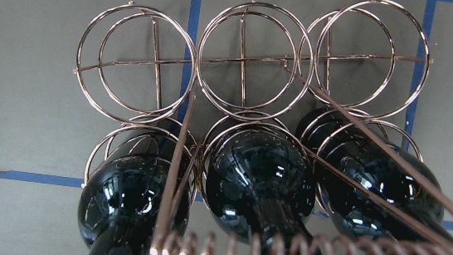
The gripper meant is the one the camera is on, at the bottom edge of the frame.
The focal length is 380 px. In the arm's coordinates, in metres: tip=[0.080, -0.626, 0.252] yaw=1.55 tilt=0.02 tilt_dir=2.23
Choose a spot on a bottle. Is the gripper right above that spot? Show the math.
Bottle: pixel (348, 151)
Where the gripper would land: (238, 202)
Error right in the image ≈ 0.080 m
Error up in the image ≈ 0.021 m
Image right, in the arm's axes = (cos(yaw), sin(yaw)) = (cos(1.55), sin(1.55)) = (0.021, 1.000)
Image up, in the arm's axes = (-sin(yaw), cos(yaw)) = (-1.000, 0.021)
Move = error right × image right + error up × image up = 0.080 × (0.021, 1.000) + 0.021 × (-1.000, 0.021) = (-0.019, 0.080) m
Goal = tip + move = (0.080, -0.626) + (-0.019, 0.080) = (0.061, -0.546) m
Length of the move = √((-0.019)² + 0.080²) = 0.082 m
Lined up (within 0.02 m)? 0.082 ≥ 0.02, so no
